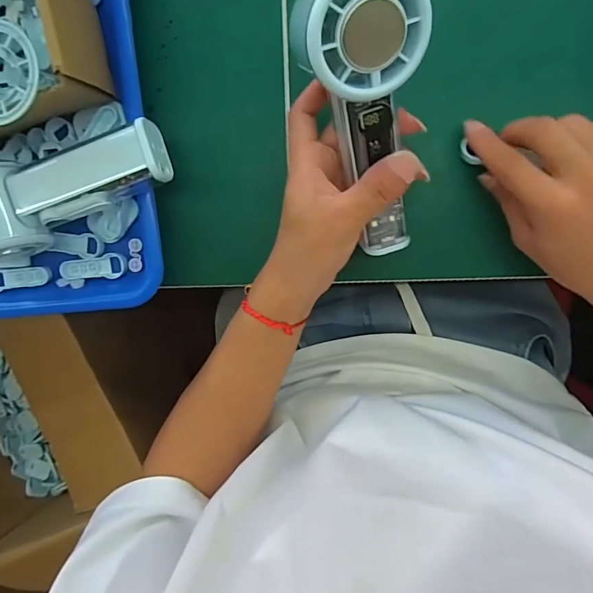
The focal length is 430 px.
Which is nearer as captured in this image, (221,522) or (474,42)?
(221,522)

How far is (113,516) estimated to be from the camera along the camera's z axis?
286mm

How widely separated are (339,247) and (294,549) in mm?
157

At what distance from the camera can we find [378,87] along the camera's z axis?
203mm

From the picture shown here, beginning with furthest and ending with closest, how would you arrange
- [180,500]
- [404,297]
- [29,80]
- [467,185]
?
[404,297]
[467,185]
[180,500]
[29,80]

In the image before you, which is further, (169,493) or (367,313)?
(367,313)

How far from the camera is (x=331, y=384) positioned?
1.210 feet

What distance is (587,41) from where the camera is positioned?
29.4 centimetres

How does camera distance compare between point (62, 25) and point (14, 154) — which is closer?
point (62, 25)

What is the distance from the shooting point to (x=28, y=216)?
0.26m

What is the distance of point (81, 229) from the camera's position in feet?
1.01

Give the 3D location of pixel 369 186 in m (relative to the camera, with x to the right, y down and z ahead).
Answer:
(0.039, -0.060, 0.230)

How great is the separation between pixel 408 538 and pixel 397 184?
0.574 feet

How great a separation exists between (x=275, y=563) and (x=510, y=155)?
260 mm

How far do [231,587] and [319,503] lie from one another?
0.194ft

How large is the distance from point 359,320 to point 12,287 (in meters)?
0.29

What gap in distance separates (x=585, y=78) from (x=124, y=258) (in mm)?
353

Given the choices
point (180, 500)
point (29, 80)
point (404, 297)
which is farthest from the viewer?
point (404, 297)

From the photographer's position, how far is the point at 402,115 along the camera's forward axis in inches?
9.76

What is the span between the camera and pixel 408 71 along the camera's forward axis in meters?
0.20

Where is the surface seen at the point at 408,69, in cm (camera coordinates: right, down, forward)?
(5.3, -10.9, 20.1)

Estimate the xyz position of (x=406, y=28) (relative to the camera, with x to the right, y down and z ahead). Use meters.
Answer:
(0.050, -0.123, 0.191)

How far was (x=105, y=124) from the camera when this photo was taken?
28.8 cm
